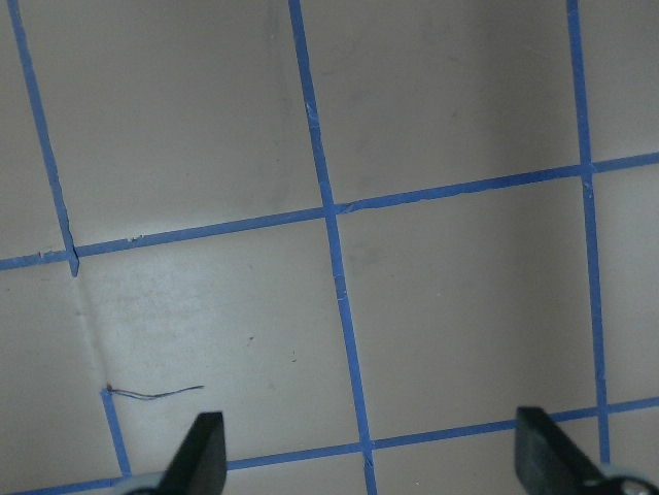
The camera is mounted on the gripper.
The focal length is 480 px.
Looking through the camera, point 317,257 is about 45.3 centimeters away.
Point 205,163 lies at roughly 43.7 centimeters from the camera.
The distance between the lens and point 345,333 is 46.6 centimeters.
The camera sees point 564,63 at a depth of 42.4 centimeters.
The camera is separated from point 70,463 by 48.7 centimeters.
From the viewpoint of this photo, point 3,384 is 47.2 centimeters away.
